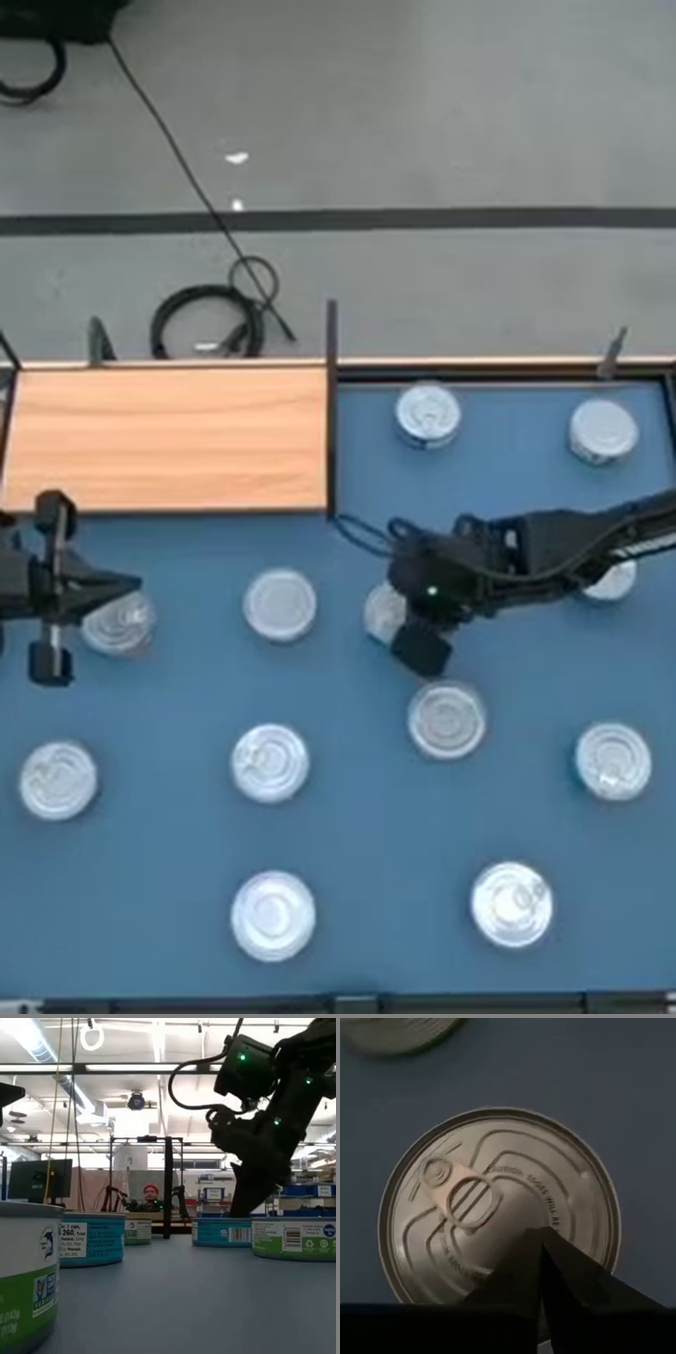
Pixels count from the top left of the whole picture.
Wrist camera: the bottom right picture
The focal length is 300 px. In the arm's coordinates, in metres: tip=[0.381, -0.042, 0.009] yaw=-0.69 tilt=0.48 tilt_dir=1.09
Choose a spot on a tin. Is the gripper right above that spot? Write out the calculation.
Tin: pixel (499, 1205)
Spot straight below the gripper: (538, 1237)
Offset right in the picture ≈ -0.014 m
Offset up in the picture ≈ 0.013 m
Picture right, in the arm's axes = (cos(yaw), sin(yaw)) = (cos(-0.69), sin(-0.69)) = (0.771, -0.637)
Picture up, in the arm's axes = (-sin(yaw), cos(yaw)) = (0.637, 0.771)
Move = offset right × picture right + offset up × picture up = -0.014 × (0.771, -0.637) + 0.013 × (0.637, 0.771) = (-0.003, 0.019) m
Goal = tip + move = (0.381, -0.042) + (-0.003, 0.019) = (0.378, -0.023) m
Length of the move = √((-0.003)² + 0.019²) = 0.019 m
Lined up (within 0.02 m)? 0.019 < 0.02, so yes
